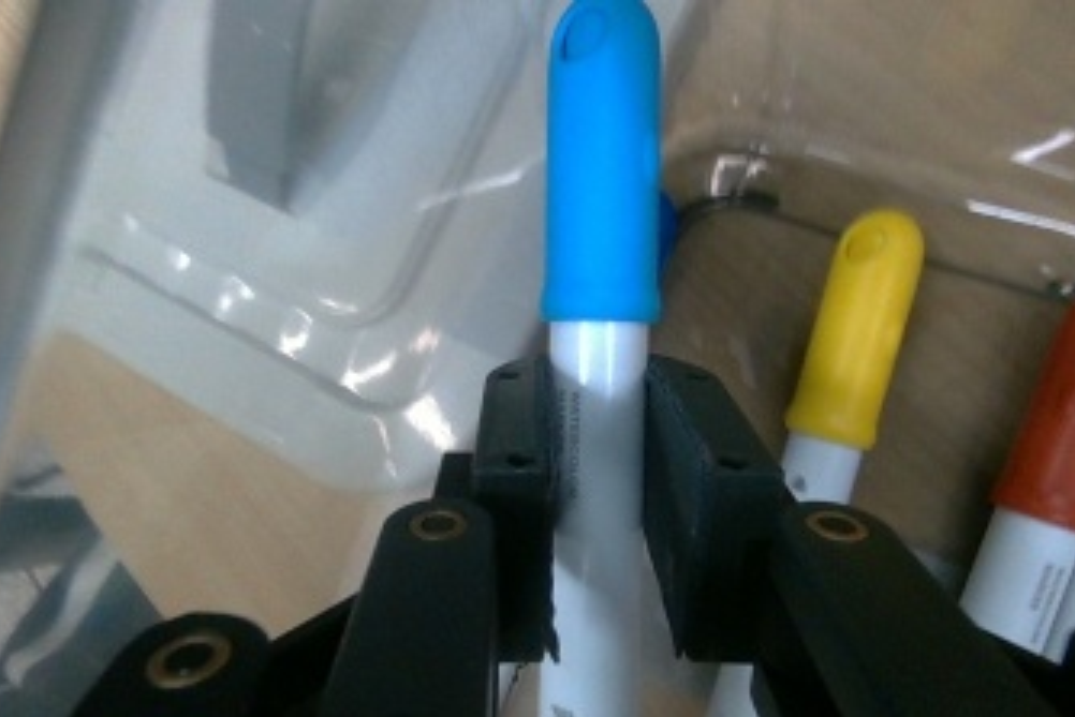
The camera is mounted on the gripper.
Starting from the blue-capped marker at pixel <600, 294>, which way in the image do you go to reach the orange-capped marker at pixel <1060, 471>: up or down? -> down
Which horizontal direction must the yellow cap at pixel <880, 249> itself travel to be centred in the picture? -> left
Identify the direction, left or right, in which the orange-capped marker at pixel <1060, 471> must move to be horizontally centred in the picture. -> left
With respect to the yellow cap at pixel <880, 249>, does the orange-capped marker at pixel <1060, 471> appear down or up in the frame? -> down
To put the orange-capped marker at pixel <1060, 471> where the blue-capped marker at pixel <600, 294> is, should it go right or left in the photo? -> left
